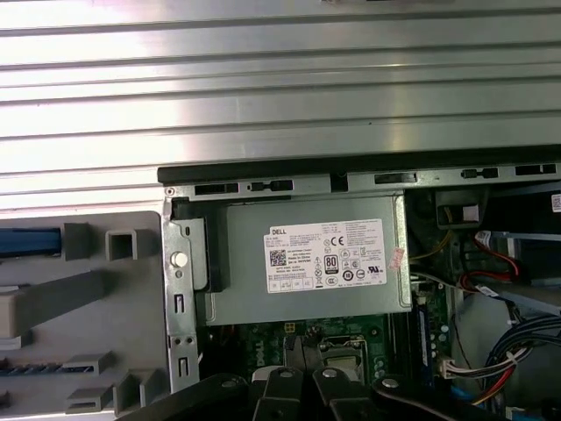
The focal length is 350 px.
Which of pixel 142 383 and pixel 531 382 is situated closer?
pixel 142 383

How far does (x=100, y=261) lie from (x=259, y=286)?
0.233 meters

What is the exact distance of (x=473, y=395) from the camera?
33.4cm

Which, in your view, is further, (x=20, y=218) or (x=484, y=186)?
(x=20, y=218)

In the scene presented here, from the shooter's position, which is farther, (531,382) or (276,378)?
(531,382)

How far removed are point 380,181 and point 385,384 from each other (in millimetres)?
135

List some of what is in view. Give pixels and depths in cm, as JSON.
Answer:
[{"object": "power supply", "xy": [307, 254], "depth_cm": 22.3}]

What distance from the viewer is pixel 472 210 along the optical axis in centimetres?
22.9

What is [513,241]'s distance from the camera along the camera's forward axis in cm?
31.5

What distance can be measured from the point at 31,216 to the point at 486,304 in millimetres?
507

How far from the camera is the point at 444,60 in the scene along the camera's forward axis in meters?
0.390

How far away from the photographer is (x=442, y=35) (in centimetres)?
39.1

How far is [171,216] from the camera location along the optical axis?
0.690ft

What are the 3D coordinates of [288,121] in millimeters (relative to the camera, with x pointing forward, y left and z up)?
(385, -9, 103)

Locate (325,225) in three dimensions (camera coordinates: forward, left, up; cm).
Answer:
(22.3, -2.9, -0.7)

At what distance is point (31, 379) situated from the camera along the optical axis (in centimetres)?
36.3

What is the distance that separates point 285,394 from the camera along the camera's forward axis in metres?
0.097

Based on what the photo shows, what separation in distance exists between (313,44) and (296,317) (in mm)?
307
